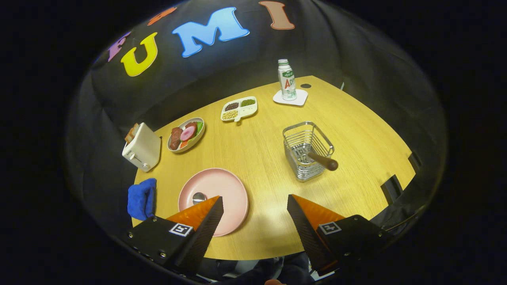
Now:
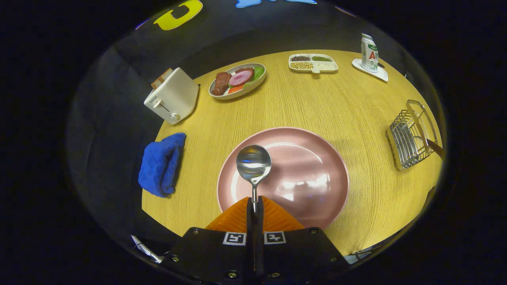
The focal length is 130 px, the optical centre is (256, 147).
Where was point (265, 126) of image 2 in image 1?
[202, 170]
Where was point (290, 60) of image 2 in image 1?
[224, 110]
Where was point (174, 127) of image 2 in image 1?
[147, 174]
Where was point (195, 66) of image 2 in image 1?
[155, 119]
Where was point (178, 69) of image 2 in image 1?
[143, 124]
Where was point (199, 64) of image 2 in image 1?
[159, 116]
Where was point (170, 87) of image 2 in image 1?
[139, 142]
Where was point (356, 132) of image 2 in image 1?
[260, 162]
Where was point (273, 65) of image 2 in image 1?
[212, 116]
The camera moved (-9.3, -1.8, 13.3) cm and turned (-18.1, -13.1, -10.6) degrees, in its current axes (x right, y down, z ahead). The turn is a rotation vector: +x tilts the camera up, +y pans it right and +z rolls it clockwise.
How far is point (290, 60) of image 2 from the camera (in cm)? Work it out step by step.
In image 1: (224, 110)
Lens distortion: too large to triangulate
Depth ≈ 33.1 cm
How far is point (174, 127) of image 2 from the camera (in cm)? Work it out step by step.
In image 1: (147, 174)
Lens distortion: too large to triangulate
Depth ≈ 39.7 cm
